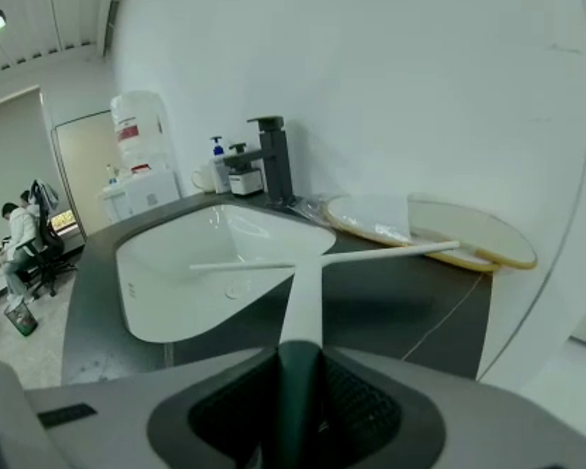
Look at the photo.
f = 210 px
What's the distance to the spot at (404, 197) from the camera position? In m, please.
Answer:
0.326 metres
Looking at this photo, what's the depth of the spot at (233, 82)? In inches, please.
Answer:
20.3 inches
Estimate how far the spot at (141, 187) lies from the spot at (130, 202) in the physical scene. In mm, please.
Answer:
114 millimetres
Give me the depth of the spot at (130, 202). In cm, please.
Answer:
106.1 centimetres
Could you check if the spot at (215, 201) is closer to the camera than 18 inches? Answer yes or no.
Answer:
no
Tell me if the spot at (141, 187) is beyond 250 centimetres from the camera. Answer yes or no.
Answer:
no
